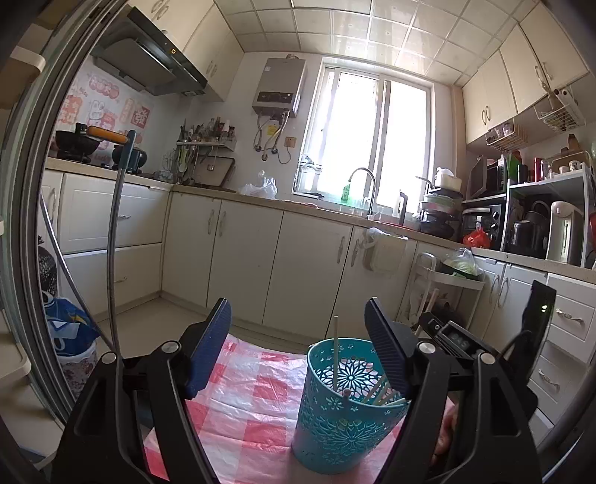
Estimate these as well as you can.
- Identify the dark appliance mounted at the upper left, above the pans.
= A range hood.
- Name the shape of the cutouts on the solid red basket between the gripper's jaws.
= The basket is teal, not red; flower-shaped cutouts.
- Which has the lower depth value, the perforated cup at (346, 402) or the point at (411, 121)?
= perforated cup at (346, 402)
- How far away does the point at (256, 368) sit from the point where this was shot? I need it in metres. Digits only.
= 0.38
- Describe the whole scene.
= A wide-angle view shows a kitchen with white cabinets, a bright window and counters holding various appliances and kitchenware. In the foreground, black gripper jaws surround an openwork teal basket above a pink and white checked cloth.
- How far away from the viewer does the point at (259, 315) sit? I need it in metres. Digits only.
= 1.27
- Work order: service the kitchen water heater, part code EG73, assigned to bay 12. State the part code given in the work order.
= The part code is EG73.
